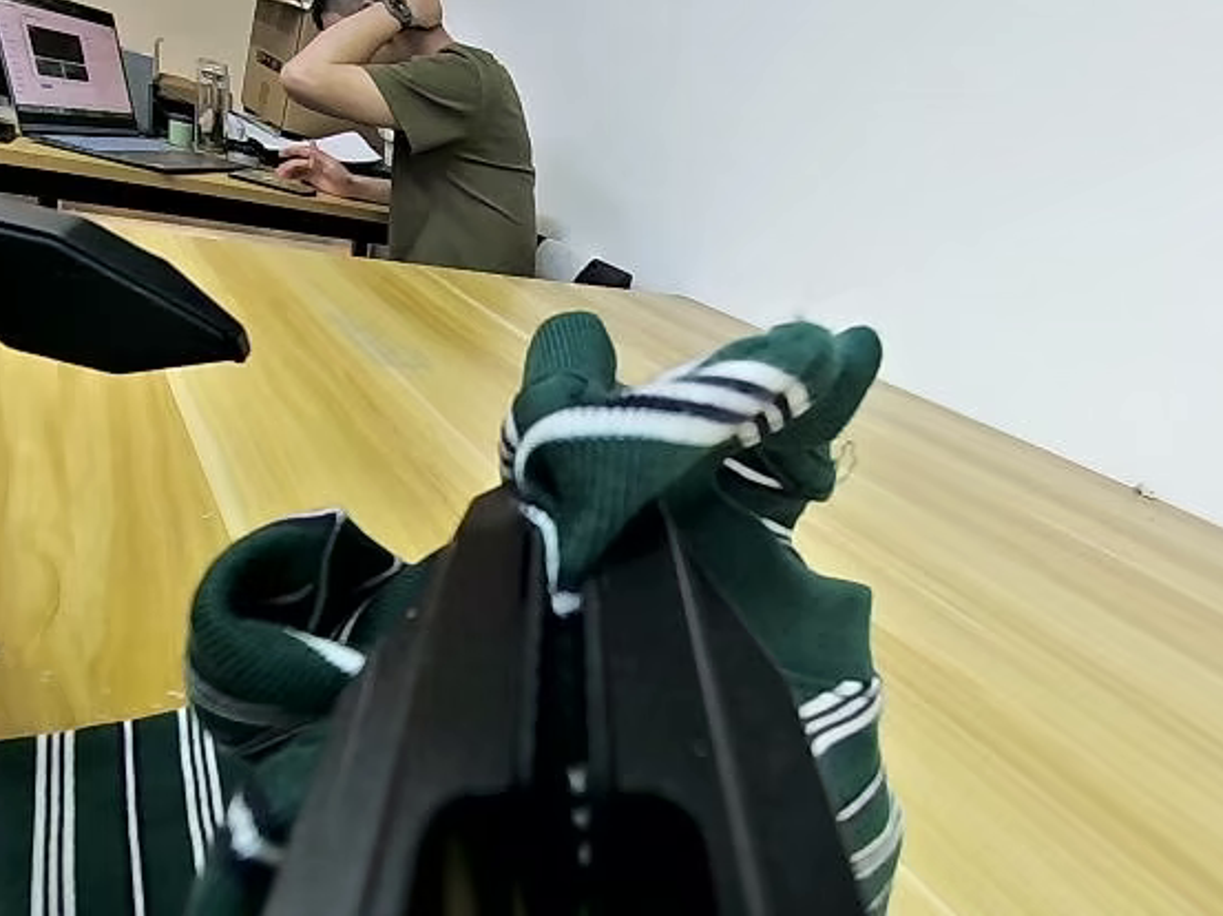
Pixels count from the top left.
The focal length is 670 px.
- which nearer the cloth near (x=726, y=439) vs the sleeve near (x=430, y=91): The cloth
- breadth of the sleeve near (x=430, y=91): 14cm
